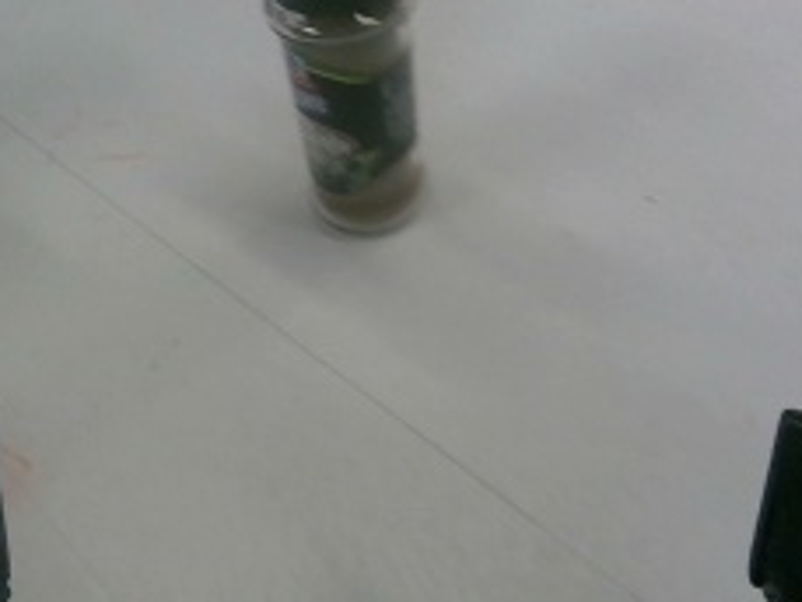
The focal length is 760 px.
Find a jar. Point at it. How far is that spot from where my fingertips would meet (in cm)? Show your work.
Where the fingertips would meet: pixel (366, 450), depth: about 11.2 cm
Jar: pixel (348, 106), depth: about 21.7 cm
Forward = object depth - fingertip depth = 21.7 - 11.2 = 10.5 cm
Right of the fingertips: about 0.3 cm
Down from the fingertips: about -9.0 cm
Distance = sqrt(forward^2 + right^2 + down^2) = sqrt(10.5^2 + 0.3^2 + (-9.0)^2) = 13.8 cm
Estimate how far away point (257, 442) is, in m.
0.226
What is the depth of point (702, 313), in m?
0.225
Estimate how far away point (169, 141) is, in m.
0.308
